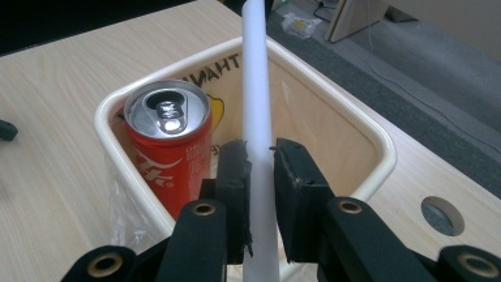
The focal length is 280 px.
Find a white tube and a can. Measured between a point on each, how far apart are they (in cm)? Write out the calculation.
White tube: pixel (261, 265), depth ≈ 8.5 cm
Can: pixel (167, 107), depth ≈ 18.3 cm
Difference across the image ≈ 7.9 cm
Depth difference = 18.3 − 8.5 = 9.8 cm
Distance = √(difference across the image² + depth difference²) = √(7.9² + 9.8²) = 12.6 cm
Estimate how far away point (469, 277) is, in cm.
5.1
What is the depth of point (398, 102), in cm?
144.3
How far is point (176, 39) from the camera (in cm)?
48.1
